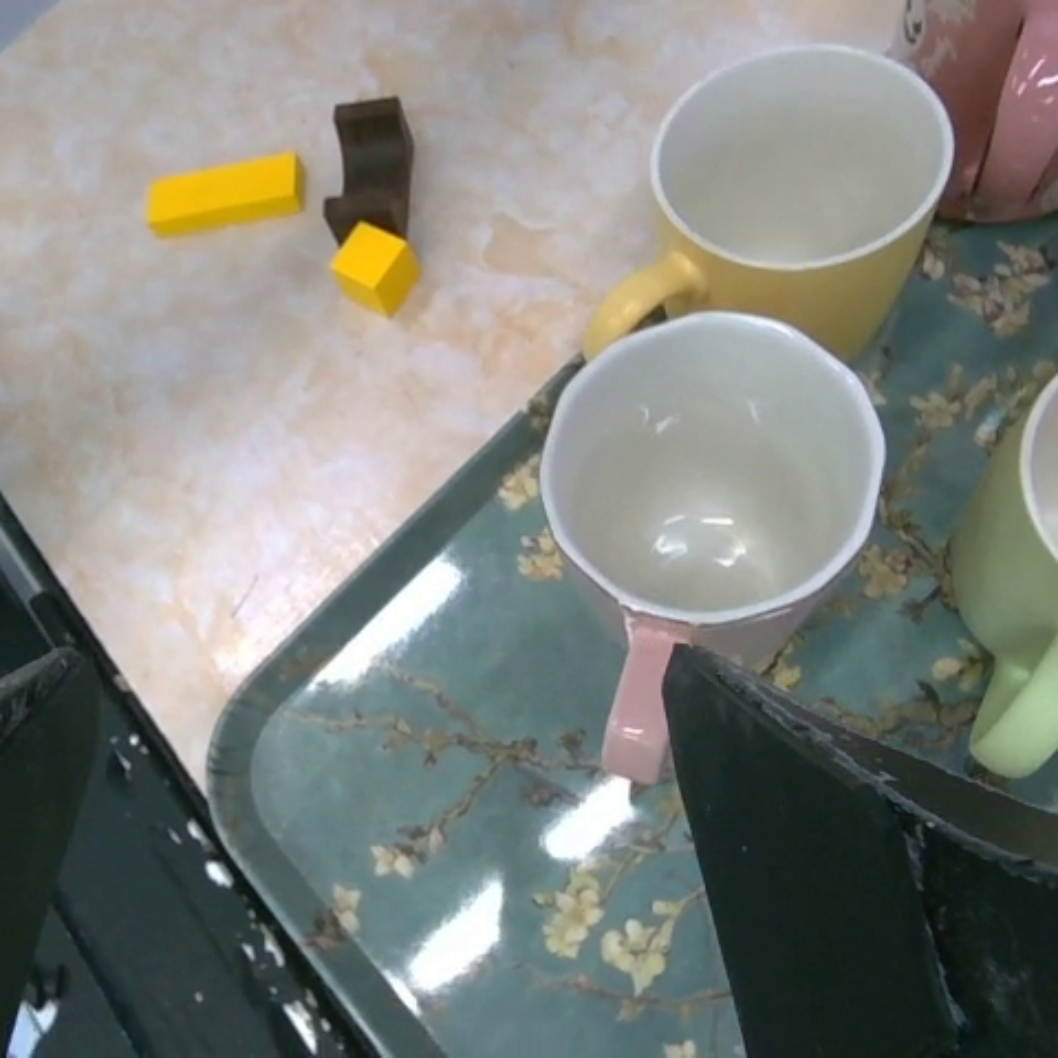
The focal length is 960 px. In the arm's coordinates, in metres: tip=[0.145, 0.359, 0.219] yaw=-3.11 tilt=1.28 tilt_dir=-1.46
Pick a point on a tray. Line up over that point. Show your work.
Tray: pixel (472, 869)
Spot straight below the gripper: (528, 813)
Offset right in the picture: about -0.021 m
Offset up in the picture: about -0.017 m
Picture right, in the arm's axes = (cos(yaw), sin(yaw)) = (cos(-3.11), sin(-3.11)) = (-1.000, -0.032)
Picture up, in the arm's axes = (-sin(yaw), cos(yaw)) = (0.032, -1.000)
Move = offset right * picture right + offset up * picture up = -0.021 * (-1.000, -0.032) + (-0.017) * (0.032, -1.000) = (0.020, 0.018) m
Goal = tip + move = (0.145, 0.359) + (0.020, 0.018) = (0.165, 0.377) m
Distance to move = sqrt(0.020^2 + 0.018^2) = 0.027 m
Lined up already (within 0.02 m)? 0.027 >= 0.02, so no
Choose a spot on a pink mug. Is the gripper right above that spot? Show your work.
Pink mug: pixel (1045, 71)
Spot straight below the gripper: (528, 813)
Offset right in the picture: about 0.161 m
Offset up in the picture: about 0.174 m
Picture right, in the arm's axes = (cos(yaw), sin(yaw)) = (cos(-3.11), sin(-3.11)) = (-1.000, -0.032)
Picture up, in the arm's axes = (-sin(yaw), cos(yaw)) = (0.032, -1.000)
Move = offset right * picture right + offset up * picture up = 0.161 * (-1.000, -0.032) + 0.174 * (0.032, -1.000) = (-0.155, -0.179) m
Goal = tip + move = (0.145, 0.359) + (-0.155, -0.179) = (-0.010, 0.180) m
Distance to move = sqrt((-0.155)^2 + (-0.179)^2) = 0.237 m
Lined up (within 0.02 m)? 0.237 >= 0.02, so no
